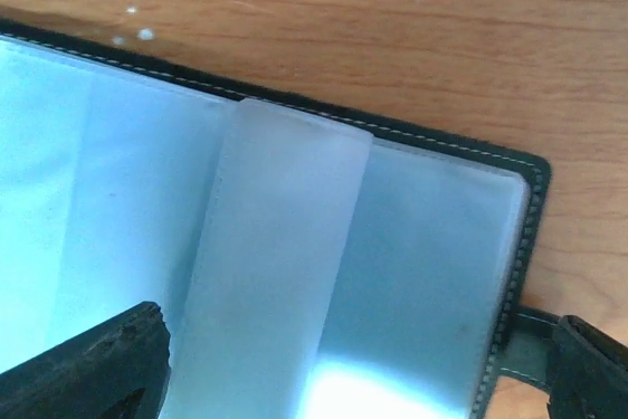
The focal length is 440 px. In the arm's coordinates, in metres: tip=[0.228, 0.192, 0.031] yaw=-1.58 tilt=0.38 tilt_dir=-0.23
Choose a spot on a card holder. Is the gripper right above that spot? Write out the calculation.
Card holder: at (331, 255)
Spot straight below the gripper: (357, 295)
Error right in the image: about -0.006 m
Error up in the image: about 0.013 m
Image right, in the arm's axes = (cos(yaw), sin(yaw)) = (cos(-1.58), sin(-1.58)) = (-0.009, -1.000)
Image up, in the arm's axes = (-sin(yaw), cos(yaw)) = (1.000, -0.009)
Move = error right * image right + error up * image up = -0.006 * (-0.009, -1.000) + 0.013 * (1.000, -0.009) = (0.013, 0.006) m
Target = tip + move = (0.228, 0.192) + (0.013, 0.006) = (0.241, 0.198) m
Length of the move = sqrt(0.013^2 + 0.006^2) = 0.014 m
Lined up (within 0.02 m)? 0.014 < 0.02, so yes
